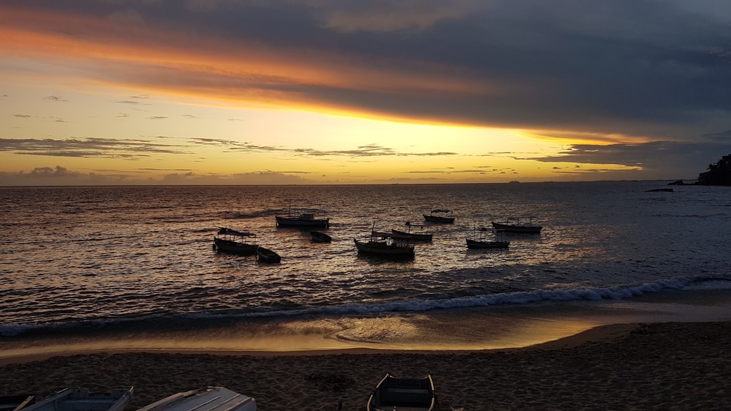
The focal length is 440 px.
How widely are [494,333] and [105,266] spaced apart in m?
34.3

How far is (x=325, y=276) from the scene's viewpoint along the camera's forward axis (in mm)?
35375

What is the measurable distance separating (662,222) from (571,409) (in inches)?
3088

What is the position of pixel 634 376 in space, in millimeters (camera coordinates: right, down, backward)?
(8198, 5228, -13367)

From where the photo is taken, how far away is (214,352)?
17438 millimetres

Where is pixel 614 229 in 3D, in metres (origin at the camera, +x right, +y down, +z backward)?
(37.67, 3.63, -66.25)

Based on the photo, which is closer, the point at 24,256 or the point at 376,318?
the point at 376,318

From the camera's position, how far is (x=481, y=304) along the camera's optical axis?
25.4 meters

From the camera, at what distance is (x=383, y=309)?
24438 mm

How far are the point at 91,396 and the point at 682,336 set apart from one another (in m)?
20.3

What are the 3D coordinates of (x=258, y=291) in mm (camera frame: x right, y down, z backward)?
(-7214, 5794, -29688)

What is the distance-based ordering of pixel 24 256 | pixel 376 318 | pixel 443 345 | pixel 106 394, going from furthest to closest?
pixel 24 256 > pixel 376 318 > pixel 443 345 > pixel 106 394

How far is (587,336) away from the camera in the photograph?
1883 cm

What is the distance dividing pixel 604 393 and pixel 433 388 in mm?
5365

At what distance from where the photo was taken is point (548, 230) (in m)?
70.3

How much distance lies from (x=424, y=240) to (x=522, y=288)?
89.6ft

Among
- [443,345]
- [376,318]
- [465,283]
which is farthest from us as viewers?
[465,283]

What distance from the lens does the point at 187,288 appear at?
99.5ft

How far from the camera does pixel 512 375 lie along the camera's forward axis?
13.8 metres

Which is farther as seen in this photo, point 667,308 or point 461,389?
point 667,308

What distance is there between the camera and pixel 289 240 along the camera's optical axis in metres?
62.0

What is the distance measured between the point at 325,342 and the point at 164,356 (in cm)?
638
